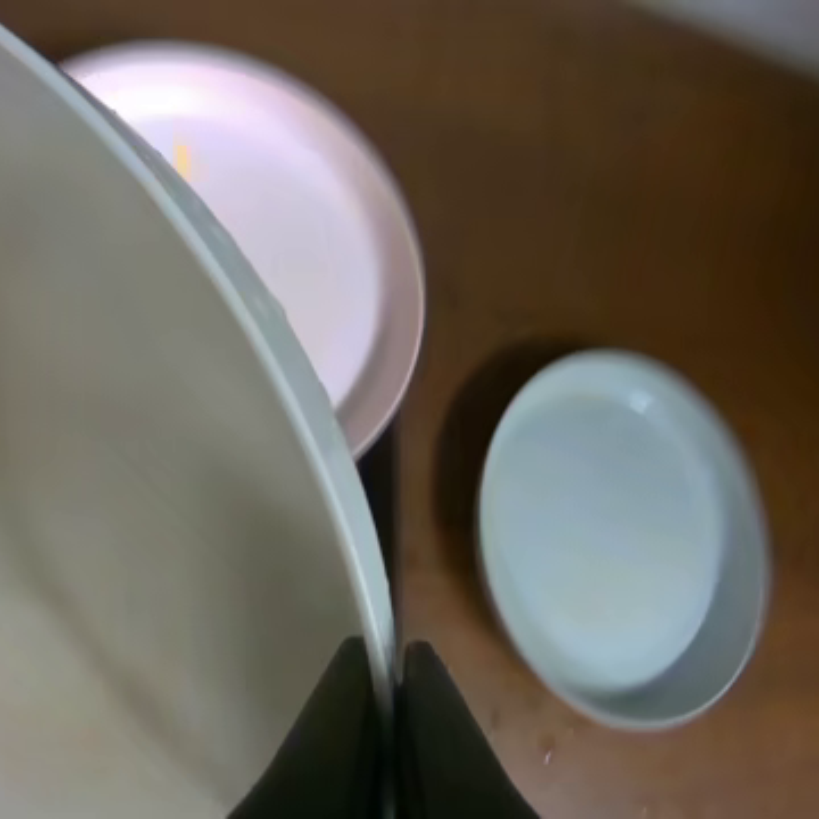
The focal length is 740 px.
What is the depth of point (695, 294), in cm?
47.1
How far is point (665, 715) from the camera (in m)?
0.349
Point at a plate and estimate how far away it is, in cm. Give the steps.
Position in the image: (267, 151)
Endpoints: (169, 44), (413, 365)
Size in pixels = √((413 − 169)² + (365 − 44)²) = 403 px
True size ≈ 17.2 cm
Depth = focal length × true size ÷ size in pixels = 740 × 17.2 ÷ 403 = 31.6 cm
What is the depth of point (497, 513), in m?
0.354
